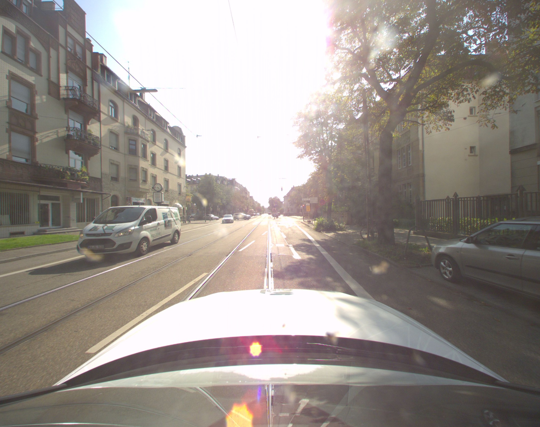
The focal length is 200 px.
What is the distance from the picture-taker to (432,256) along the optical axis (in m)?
5.16

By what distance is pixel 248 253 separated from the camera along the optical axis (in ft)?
25.4

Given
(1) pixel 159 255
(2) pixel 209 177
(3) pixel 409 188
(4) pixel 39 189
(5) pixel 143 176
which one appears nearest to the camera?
(1) pixel 159 255

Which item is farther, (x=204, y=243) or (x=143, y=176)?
(x=143, y=176)

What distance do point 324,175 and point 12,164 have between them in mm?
22347

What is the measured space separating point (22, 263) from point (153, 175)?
84.1ft

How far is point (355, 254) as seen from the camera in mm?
7785

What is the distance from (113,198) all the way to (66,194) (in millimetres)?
5852

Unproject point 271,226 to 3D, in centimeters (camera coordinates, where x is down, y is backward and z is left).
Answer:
(159, -2235, 20)

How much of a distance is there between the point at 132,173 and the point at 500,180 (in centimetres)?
3819

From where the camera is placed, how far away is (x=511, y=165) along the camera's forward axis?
12297 mm

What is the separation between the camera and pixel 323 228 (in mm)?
17426

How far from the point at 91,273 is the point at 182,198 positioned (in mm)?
37397

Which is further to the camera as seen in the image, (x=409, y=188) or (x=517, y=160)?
(x=409, y=188)

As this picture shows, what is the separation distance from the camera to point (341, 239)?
39.6ft

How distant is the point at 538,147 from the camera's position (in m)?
11.1

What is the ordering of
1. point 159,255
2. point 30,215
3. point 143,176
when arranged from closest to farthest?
point 159,255 → point 30,215 → point 143,176

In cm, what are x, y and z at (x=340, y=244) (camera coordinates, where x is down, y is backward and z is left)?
(158, -1006, -334)

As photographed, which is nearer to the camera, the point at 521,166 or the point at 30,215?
the point at 521,166

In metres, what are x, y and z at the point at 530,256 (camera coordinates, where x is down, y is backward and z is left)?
(0.68, -3.16, -4.02)

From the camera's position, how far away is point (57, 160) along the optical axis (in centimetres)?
1647

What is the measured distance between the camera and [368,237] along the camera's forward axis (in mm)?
9443

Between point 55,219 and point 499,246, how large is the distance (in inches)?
1045
